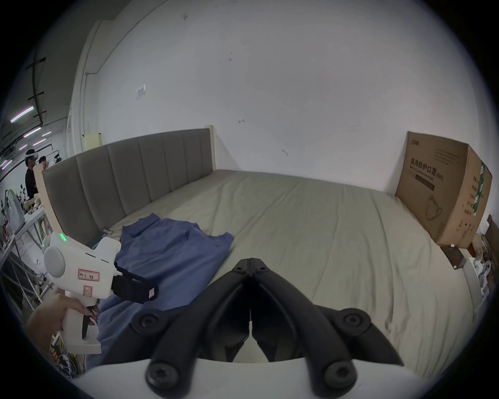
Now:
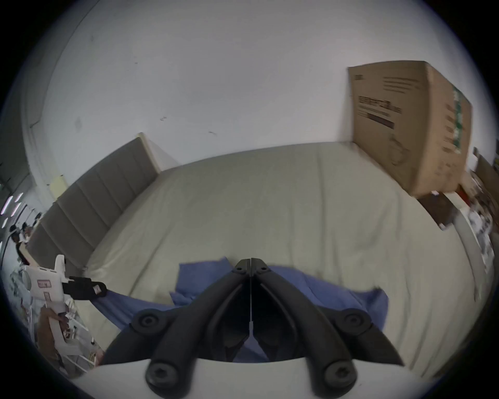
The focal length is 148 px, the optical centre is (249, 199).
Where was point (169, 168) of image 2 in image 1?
[226, 169]
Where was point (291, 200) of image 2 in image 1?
[363, 228]
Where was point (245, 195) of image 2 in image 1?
[325, 215]
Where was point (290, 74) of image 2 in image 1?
[364, 124]
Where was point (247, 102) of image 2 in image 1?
[324, 136]
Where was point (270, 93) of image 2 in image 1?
[345, 135]
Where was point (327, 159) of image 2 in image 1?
[380, 204]
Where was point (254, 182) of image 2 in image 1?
[329, 207]
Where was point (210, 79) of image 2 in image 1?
[299, 104]
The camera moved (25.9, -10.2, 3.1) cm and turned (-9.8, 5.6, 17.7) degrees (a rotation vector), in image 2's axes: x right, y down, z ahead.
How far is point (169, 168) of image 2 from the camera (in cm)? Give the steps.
Same point in image 1: (226, 169)
Lens distortion: too large to triangulate
Estimated depth ≈ 109.5 cm
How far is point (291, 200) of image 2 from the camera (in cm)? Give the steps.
Same point in image 1: (363, 228)
Lens distortion: too large to triangulate
Estimated depth ≈ 46.5 cm
